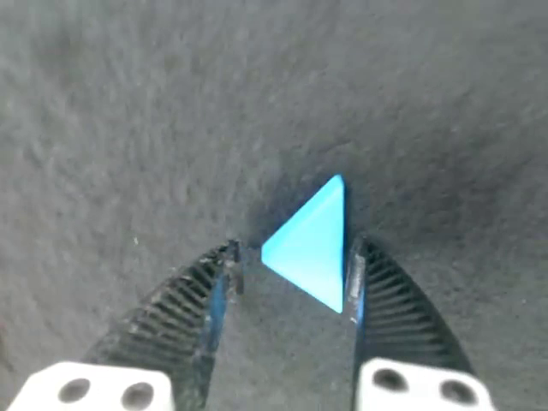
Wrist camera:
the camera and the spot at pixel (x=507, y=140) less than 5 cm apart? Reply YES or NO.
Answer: NO.
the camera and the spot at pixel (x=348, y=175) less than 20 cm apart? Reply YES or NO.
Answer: YES.
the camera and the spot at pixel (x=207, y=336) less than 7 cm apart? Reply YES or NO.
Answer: NO.
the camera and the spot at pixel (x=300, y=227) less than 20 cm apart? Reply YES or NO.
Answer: YES.
